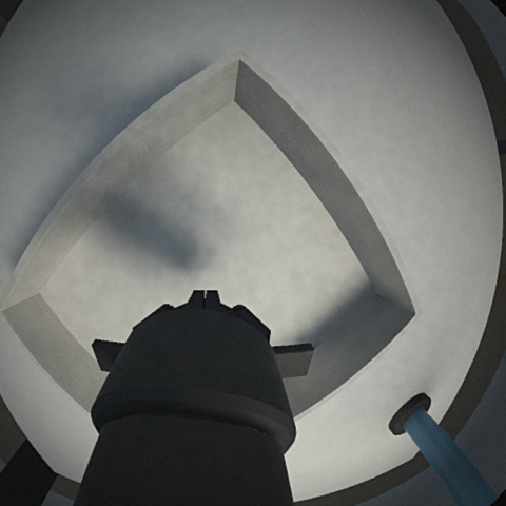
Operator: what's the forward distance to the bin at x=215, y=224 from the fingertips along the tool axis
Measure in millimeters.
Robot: approximately 46 mm
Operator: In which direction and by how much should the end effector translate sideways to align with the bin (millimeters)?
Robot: 6 mm right
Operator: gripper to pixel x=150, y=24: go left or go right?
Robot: left
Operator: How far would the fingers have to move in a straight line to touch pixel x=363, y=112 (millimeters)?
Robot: approximately 236 mm
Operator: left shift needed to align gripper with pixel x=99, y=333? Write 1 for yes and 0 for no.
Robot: 1
